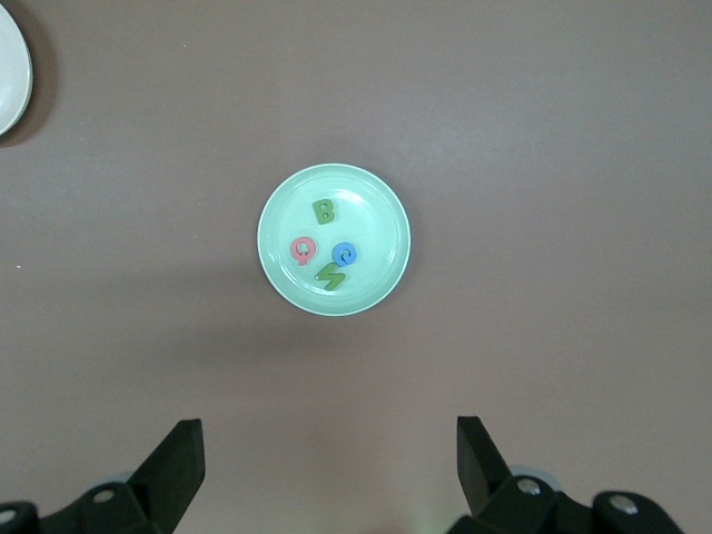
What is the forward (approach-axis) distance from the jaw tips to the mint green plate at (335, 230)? About 0.424m along the axis.
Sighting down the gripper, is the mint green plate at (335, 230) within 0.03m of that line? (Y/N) N.
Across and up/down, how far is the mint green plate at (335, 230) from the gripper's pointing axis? You'd move 0.016m to the left and 0.062m up.
